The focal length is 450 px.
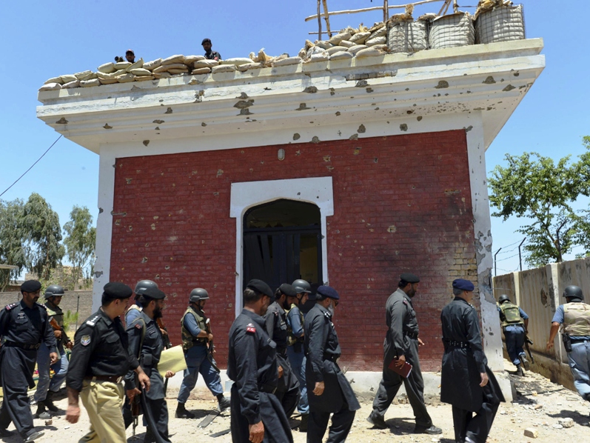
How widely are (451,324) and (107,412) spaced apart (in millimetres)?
3302

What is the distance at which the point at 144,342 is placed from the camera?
15.6 feet

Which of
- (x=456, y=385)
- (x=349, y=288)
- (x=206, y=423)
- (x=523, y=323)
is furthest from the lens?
(x=523, y=323)

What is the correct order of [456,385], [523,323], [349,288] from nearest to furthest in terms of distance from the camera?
1. [456,385]
2. [349,288]
3. [523,323]

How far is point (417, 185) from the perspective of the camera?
6.94 metres

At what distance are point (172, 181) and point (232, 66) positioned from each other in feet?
7.17

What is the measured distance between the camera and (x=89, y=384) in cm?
360

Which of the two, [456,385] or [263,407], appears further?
[456,385]

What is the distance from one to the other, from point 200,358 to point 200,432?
995 millimetres

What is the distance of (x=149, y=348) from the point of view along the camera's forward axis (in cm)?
477

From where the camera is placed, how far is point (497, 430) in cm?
525

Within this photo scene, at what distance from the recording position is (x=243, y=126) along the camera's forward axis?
7430 mm

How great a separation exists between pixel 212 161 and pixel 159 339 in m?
3.69

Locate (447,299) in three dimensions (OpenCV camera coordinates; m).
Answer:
(2.24, 1.15, 6.60)

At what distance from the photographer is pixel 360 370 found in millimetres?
6691

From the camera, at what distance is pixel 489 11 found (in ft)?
22.1

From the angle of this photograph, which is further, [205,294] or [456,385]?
[205,294]

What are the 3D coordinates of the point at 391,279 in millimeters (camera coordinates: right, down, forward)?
(1461, 875, 6780)

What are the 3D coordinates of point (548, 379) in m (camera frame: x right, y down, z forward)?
(4.89, 3.05, 8.63)

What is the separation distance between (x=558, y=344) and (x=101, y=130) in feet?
29.5

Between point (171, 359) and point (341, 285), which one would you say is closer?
point (171, 359)

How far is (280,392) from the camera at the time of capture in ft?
14.5

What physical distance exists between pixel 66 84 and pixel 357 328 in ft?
20.5
